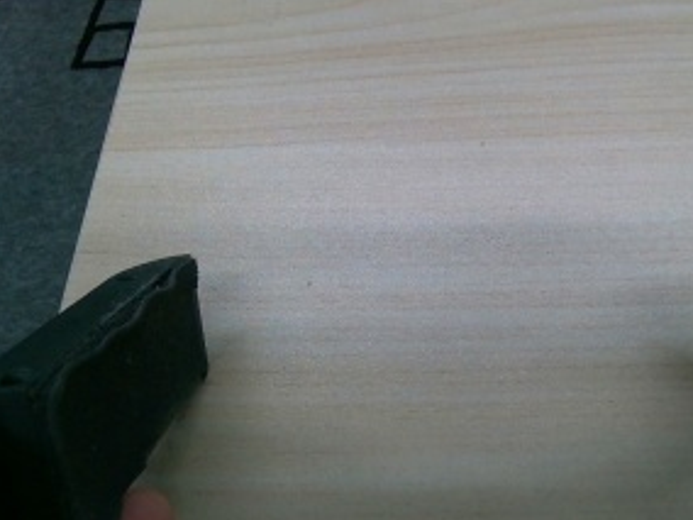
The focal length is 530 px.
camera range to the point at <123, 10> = 1.062 m
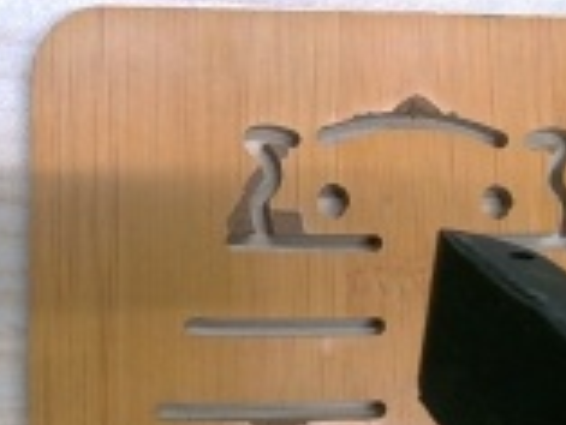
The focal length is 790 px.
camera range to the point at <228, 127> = 0.148 m
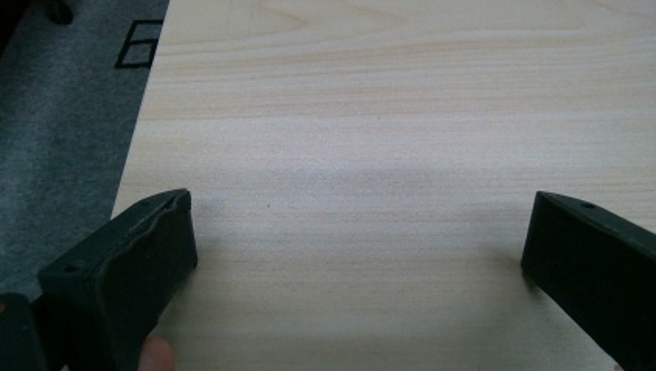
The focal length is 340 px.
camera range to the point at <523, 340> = 0.086 m
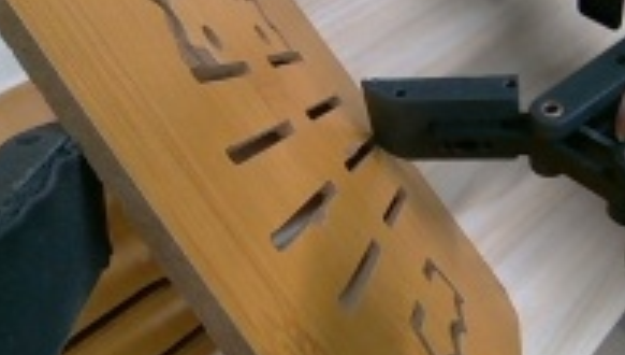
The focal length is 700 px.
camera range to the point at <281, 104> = 0.148 m
